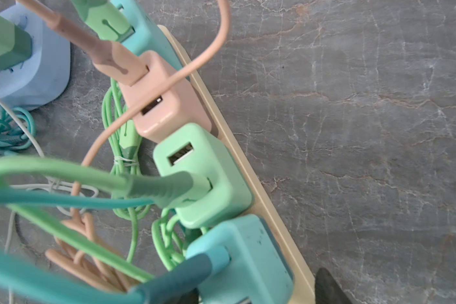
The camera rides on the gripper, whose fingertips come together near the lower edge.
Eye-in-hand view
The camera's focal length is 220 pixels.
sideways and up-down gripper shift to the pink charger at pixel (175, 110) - 4.1 cm to the left; 5.9 cm up
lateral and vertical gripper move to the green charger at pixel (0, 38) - 21.0 cm to the left; 9.1 cm up
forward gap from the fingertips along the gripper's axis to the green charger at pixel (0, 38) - 13.9 cm
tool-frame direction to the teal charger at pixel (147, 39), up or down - up
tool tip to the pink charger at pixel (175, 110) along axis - 4.9 cm
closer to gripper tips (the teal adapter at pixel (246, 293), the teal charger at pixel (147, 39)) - the teal adapter
